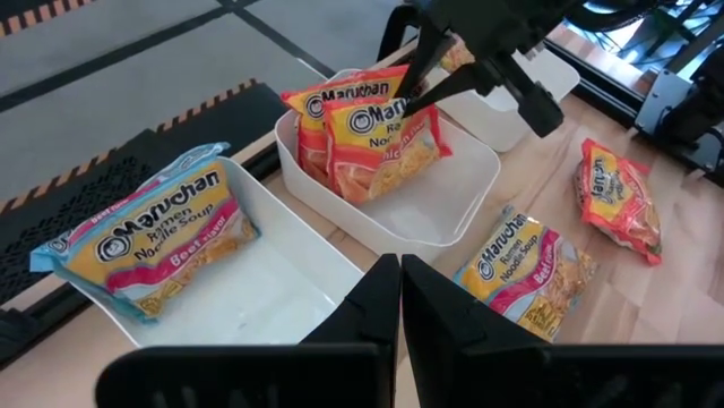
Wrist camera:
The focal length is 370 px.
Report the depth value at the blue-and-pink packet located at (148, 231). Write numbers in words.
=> Twenty-five centimetres.
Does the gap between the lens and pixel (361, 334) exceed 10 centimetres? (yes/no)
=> No.
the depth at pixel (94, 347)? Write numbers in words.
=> Twenty-eight centimetres.
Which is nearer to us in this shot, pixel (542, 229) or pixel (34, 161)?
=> Pixel (542, 229).
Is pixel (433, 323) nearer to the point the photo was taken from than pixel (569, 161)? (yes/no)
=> Yes.
